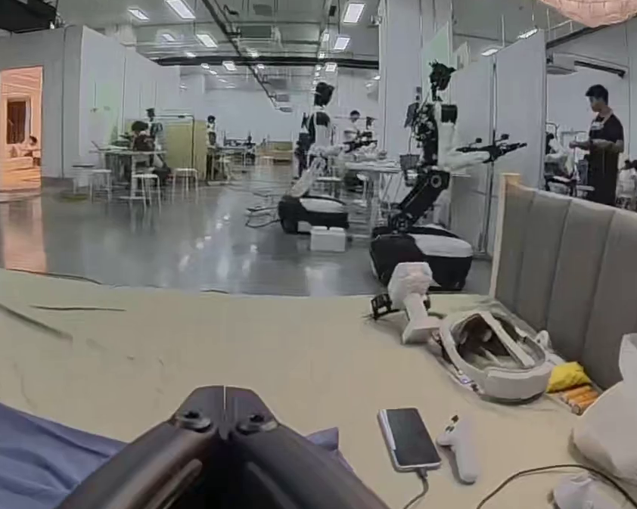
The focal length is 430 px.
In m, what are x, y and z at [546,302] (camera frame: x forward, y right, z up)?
(1.002, 0.577, -0.131)

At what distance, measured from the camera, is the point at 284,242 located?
4.106m

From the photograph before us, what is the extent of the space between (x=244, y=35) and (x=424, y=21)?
11.506 ft

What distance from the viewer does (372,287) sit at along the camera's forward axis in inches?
115.61

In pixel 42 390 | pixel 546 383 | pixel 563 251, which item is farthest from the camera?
pixel 563 251

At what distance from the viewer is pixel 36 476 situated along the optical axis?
439 mm

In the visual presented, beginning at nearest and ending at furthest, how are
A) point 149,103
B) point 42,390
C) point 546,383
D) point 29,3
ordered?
point 42,390
point 546,383
point 29,3
point 149,103

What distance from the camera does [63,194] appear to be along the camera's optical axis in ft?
19.110

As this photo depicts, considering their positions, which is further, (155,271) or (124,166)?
(124,166)

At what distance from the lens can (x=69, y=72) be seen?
5997 millimetres

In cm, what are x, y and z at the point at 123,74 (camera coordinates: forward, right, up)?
(674.0, -346.3, 326.4)

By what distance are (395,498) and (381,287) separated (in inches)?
96.08

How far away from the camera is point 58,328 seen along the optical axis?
0.865m

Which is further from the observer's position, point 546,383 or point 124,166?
point 124,166

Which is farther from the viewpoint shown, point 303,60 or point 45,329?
point 303,60

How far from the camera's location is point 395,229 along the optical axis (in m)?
2.994

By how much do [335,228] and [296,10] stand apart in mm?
5766

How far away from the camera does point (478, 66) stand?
12.026 feet

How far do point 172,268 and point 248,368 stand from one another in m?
2.416

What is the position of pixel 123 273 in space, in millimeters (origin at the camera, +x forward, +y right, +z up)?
(2842, -1374, -157)

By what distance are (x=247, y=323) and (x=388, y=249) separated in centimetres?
193.7

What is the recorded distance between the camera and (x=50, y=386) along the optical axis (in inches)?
25.47

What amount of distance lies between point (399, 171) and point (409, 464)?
3.482 meters
